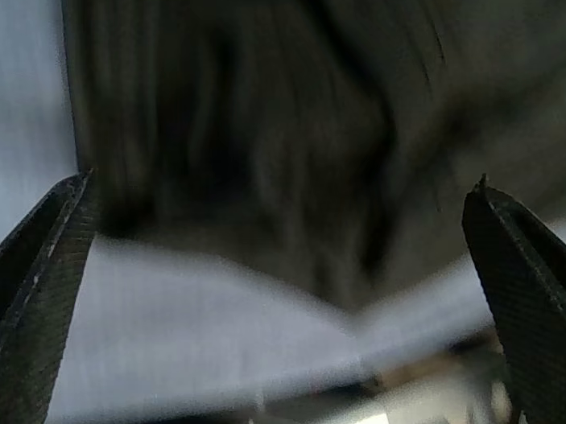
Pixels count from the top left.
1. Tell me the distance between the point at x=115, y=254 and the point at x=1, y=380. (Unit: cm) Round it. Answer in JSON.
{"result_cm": 12}
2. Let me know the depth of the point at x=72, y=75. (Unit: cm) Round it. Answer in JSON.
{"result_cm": 13}
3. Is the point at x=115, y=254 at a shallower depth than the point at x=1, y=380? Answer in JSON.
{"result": false}
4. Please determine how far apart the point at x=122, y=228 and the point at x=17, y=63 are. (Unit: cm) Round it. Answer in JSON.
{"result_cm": 7}
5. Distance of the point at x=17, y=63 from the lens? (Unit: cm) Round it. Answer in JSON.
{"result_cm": 13}
